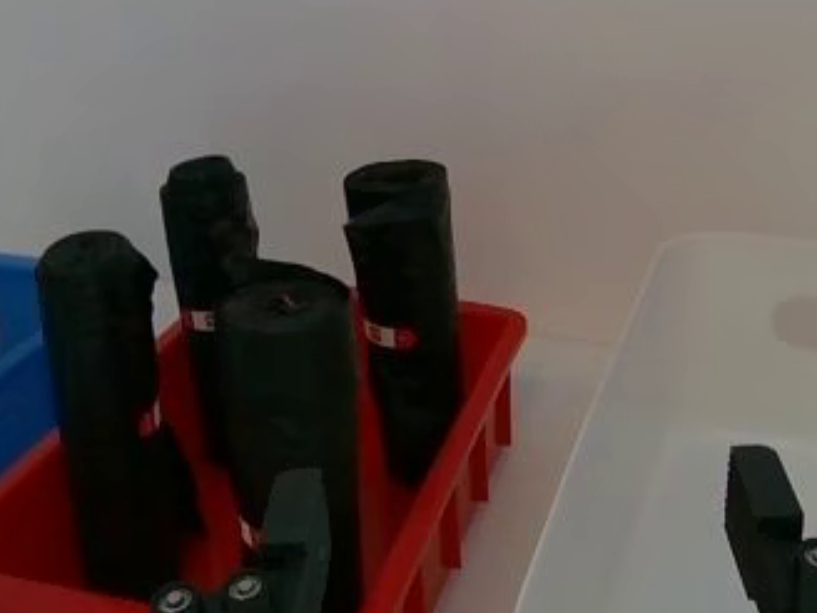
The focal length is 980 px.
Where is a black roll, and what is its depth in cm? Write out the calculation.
Pixel: (135, 504)
Opposite edges: (61, 425), (156, 408)
Apparent size = √((156 - 61)² + (425 - 408)²) = 97 px
Actual size ≈ 3.6 cm
Distance from the camera = focal length · actual size / apparent size = 980 · 3.6 / 97 = 36.4 cm
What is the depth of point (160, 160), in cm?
66.4
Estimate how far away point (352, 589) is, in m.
0.379
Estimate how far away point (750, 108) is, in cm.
53.8
